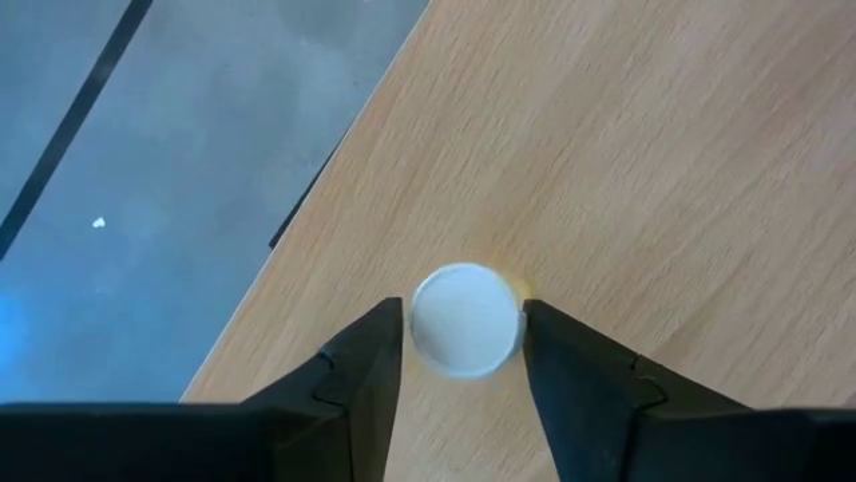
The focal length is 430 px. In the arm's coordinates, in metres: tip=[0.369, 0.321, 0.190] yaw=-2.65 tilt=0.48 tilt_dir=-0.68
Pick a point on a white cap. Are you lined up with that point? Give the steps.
White cap: at (428, 351)
Spot straight below the gripper: (471, 320)
Offset right in the image ≈ -0.008 m
Offset up in the image ≈ -0.006 m
Image right, in the arm's axes = (cos(yaw), sin(yaw)) = (cos(-2.65), sin(-2.65)) = (-0.882, -0.472)
Image up, in the arm's axes = (-sin(yaw), cos(yaw)) = (0.472, -0.882)
Move = offset right × image right + offset up × image up = -0.008 × (-0.882, -0.472) + (-0.006) × (0.472, -0.882) = (0.004, 0.009) m
Goal = tip + move = (0.369, 0.321) + (0.004, 0.009) = (0.373, 0.330) m
Length of the move = √(0.004² + 0.009²) = 0.010 m
Lined up (within 0.02 m)? 0.010 < 0.02, so yes
